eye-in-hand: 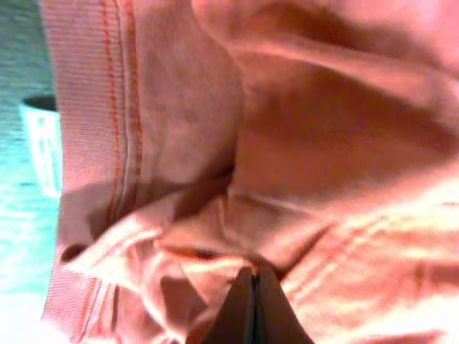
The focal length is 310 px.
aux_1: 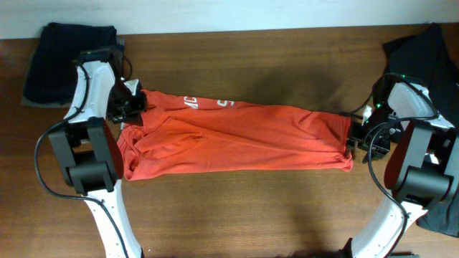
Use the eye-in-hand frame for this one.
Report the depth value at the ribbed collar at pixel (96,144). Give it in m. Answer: 0.107 m
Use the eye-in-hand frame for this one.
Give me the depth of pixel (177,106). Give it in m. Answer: 0.102 m
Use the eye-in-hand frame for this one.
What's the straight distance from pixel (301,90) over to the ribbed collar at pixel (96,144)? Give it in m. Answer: 0.070 m
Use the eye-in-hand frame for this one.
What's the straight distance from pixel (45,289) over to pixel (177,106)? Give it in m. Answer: 0.110 m
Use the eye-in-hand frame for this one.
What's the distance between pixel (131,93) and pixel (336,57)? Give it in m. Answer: 0.064 m
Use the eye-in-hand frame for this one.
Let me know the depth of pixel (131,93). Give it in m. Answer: 0.098 m
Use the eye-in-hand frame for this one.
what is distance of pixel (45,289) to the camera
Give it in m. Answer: 0.149 m
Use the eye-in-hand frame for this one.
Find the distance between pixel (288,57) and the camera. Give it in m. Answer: 0.093 m
